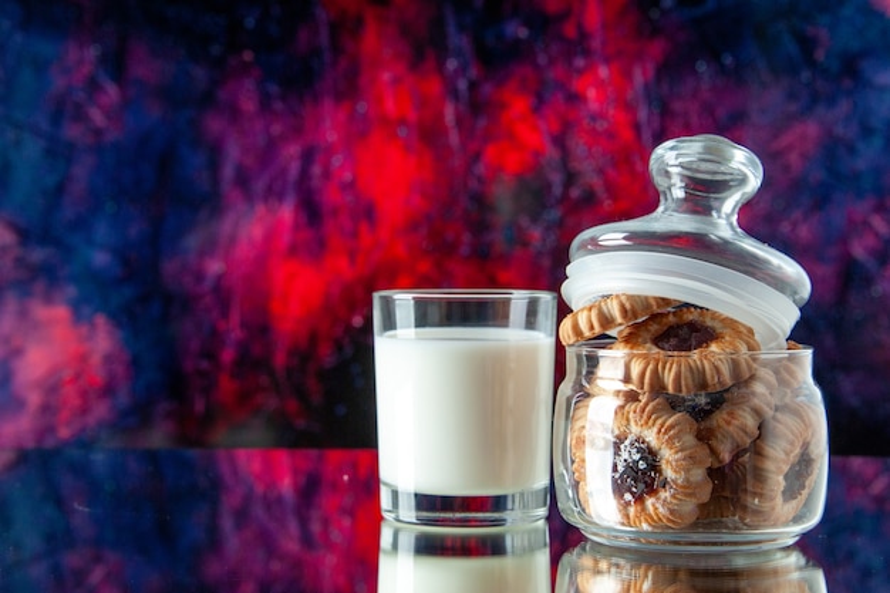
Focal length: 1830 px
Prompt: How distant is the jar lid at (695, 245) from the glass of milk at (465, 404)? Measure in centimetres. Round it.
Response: 12 centimetres.

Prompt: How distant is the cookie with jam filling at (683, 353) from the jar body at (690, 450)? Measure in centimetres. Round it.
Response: 4 centimetres.

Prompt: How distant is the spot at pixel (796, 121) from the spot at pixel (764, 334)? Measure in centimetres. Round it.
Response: 30 centimetres.

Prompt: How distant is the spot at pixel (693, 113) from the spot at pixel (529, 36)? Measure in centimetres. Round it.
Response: 10 centimetres.

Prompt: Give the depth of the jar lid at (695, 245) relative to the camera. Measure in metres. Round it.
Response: 0.69 metres.

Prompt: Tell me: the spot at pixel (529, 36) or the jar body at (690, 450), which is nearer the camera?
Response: The jar body at (690, 450).

